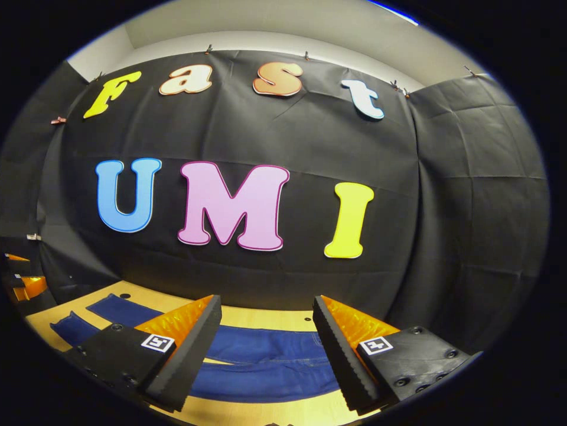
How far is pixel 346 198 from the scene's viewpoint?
66.2cm

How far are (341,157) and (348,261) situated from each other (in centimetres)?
45.2

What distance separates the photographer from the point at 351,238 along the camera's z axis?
67.7 cm

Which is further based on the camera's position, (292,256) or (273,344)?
(292,256)

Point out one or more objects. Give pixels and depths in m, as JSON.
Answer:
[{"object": "blue fabric", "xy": [266, 355], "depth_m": 0.396}]

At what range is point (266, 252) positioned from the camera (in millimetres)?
634

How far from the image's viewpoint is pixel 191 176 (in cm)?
56.4

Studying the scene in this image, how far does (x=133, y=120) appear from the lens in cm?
50.7

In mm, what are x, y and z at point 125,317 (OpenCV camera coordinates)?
(-523, 400, 371)

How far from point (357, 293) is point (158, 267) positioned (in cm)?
82.4

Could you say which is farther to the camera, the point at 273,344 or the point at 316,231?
the point at 316,231

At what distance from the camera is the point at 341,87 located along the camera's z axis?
0.670 m

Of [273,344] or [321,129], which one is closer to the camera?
[273,344]

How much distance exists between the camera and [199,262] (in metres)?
0.606

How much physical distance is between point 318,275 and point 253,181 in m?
0.452

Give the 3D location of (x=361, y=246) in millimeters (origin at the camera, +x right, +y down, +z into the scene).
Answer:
(308, 146, 691)

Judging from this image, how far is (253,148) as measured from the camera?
605mm

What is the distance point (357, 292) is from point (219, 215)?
0.664 metres
